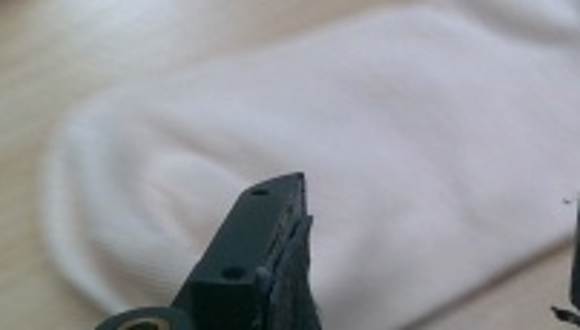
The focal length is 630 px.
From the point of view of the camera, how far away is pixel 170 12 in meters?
0.18

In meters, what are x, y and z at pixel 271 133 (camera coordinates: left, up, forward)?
(0.004, 0.008, 0.157)

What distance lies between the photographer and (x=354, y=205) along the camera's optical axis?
0.470 feet

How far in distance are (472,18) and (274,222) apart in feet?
0.40

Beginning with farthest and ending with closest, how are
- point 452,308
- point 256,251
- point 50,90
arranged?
point 50,90, point 452,308, point 256,251

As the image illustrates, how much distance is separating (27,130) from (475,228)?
0.11 m

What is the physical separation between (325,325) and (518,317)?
0.04m

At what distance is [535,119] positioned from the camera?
15.6 centimetres

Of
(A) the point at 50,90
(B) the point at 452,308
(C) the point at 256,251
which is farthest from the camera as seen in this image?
(A) the point at 50,90

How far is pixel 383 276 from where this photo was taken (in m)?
0.13

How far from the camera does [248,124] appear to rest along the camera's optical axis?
0.16 metres

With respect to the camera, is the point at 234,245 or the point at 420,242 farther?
the point at 420,242

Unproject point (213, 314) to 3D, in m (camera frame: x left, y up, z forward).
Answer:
(0.009, -0.017, 0.072)

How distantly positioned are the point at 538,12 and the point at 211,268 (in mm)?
136

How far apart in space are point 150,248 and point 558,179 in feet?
0.32

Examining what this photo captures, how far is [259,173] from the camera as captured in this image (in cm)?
15.0

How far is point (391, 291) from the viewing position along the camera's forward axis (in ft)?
0.43

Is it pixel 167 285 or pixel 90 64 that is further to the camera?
pixel 90 64

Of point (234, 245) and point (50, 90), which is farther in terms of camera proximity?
point (50, 90)

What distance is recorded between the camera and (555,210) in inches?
5.48

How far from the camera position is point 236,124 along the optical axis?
0.520ft

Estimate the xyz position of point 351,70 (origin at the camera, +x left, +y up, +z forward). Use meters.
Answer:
(-0.017, 0.025, 0.169)

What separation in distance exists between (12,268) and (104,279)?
1.9 cm
